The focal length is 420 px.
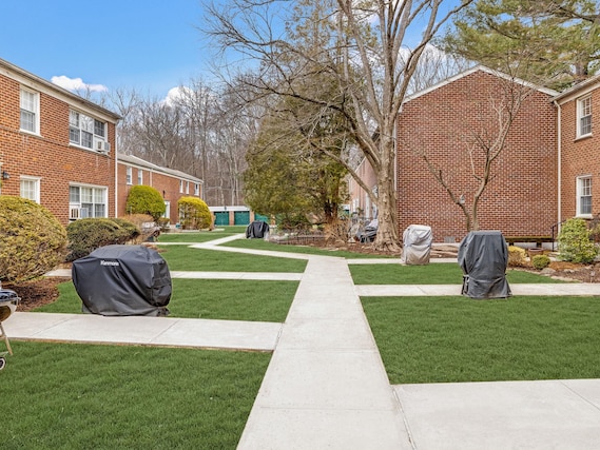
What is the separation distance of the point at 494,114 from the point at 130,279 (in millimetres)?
15599

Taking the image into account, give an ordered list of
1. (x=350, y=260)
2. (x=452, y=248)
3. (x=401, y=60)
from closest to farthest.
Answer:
(x=350, y=260) → (x=452, y=248) → (x=401, y=60)

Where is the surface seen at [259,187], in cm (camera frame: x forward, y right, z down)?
(1967, -187, -177)

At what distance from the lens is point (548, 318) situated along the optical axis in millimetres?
5848

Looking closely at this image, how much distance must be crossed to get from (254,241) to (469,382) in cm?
1835

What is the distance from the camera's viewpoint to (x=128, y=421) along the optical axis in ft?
9.64

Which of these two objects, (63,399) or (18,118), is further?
(18,118)

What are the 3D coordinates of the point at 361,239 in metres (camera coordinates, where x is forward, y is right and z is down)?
(19.39, 2.77, 0.67)

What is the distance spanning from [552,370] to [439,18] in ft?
48.4

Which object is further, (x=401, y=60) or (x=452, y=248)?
(x=401, y=60)

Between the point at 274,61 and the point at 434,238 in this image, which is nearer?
the point at 274,61

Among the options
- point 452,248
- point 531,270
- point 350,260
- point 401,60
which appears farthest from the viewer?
point 401,60

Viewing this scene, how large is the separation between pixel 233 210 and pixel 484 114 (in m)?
34.6

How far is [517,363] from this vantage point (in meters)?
4.15

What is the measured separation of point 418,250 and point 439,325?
6380mm

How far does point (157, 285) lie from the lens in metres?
6.00

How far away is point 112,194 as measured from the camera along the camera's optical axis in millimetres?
18249

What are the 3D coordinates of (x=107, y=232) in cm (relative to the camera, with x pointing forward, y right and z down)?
(1219, -562, 21)

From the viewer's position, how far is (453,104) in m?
16.9

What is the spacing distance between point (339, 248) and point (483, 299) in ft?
33.5

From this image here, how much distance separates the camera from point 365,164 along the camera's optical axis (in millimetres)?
27155

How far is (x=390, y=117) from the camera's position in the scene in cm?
1545

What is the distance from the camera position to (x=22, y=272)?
671 cm
